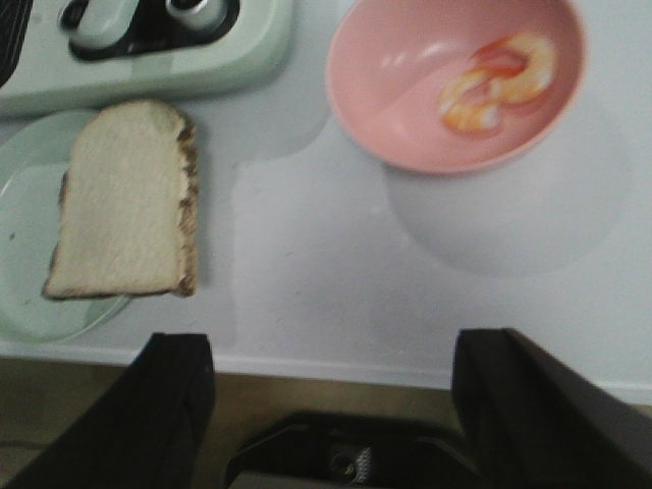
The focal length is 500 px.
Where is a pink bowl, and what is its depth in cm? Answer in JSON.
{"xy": [397, 50], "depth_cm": 31.1}
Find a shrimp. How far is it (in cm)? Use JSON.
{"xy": [524, 87], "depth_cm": 28.1}
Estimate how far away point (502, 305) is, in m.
0.278
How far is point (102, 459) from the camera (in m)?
0.073
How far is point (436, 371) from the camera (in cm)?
27.9
